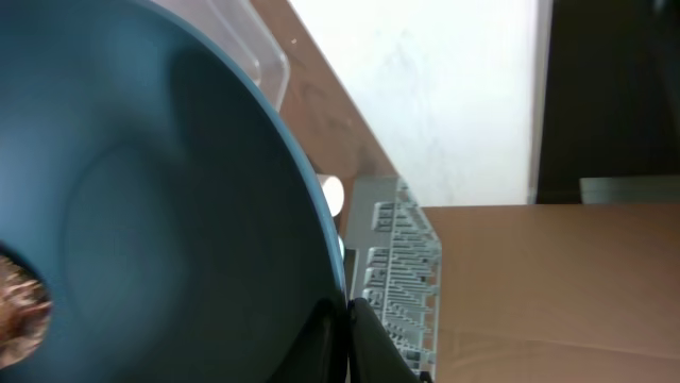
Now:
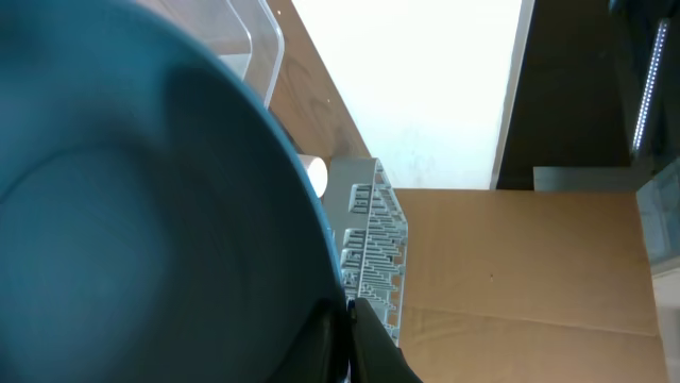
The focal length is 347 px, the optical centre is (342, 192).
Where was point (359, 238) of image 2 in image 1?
[384, 257]
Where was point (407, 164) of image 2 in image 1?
[436, 182]
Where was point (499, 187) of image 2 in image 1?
[539, 202]
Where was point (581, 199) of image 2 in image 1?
[631, 211]
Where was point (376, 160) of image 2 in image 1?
[399, 177]
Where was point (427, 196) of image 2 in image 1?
[460, 213]
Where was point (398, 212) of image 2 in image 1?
[429, 230]
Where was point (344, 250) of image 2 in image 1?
[369, 269]
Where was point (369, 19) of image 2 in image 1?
[382, 40]
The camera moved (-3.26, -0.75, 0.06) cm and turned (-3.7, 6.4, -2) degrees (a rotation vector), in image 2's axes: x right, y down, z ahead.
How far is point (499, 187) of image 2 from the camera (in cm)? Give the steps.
In image 1: (539, 202)
Lens distortion: small
Without the rotation = (539, 202) rotated by (3.7, -6.4, 2) degrees = (490, 185)
Shift in x = 490 - 499 = -9 px, too small to triangulate
Depth ≈ 117.2 cm
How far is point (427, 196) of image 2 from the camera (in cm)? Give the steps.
In image 1: (460, 213)
Lens distortion: small
Without the rotation = (460, 213) rotated by (3.7, -6.4, 2) degrees = (418, 194)
Shift in x = 418 - 427 = -9 px, too small to triangulate
Depth ≈ 124.7 cm
